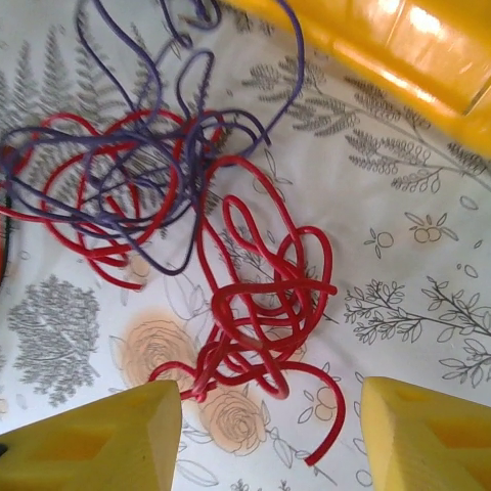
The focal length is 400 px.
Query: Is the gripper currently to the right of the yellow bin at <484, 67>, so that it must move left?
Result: No.
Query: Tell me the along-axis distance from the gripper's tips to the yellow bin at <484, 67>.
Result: 0.038 metres.
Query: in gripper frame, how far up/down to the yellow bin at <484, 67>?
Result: 0.070 metres up.
